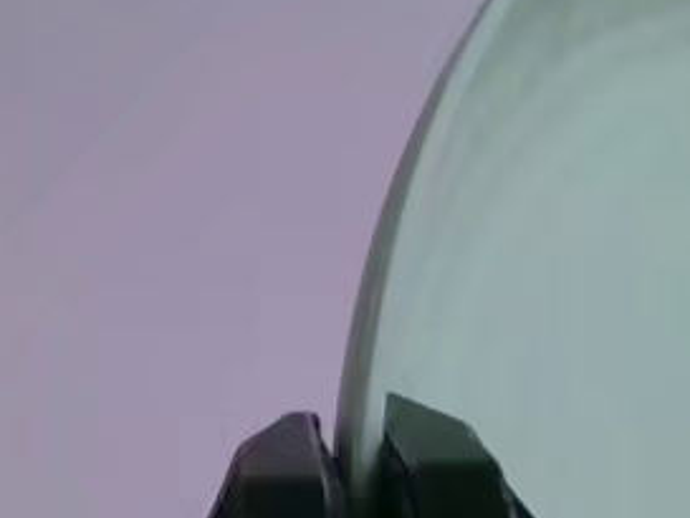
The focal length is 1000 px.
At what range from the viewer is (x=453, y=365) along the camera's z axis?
4.67 inches

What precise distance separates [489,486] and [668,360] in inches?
2.74

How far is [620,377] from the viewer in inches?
5.23

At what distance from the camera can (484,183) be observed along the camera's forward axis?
125 mm

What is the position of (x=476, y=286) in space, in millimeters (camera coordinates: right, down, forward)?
(16, 4, 123)

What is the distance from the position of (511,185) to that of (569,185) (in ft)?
0.033

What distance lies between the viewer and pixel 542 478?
0.403ft

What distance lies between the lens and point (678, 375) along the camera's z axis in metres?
0.138

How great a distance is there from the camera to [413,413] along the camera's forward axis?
8.7 cm

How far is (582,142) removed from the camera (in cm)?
13.5

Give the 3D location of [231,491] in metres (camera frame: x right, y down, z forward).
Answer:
(-0.009, 0.018, 0.074)

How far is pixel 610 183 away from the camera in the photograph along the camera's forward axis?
0.137m

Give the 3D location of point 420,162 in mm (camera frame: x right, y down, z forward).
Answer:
(8, -10, 108)

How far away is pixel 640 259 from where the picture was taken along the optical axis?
0.138 m

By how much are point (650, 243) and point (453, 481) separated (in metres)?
0.074
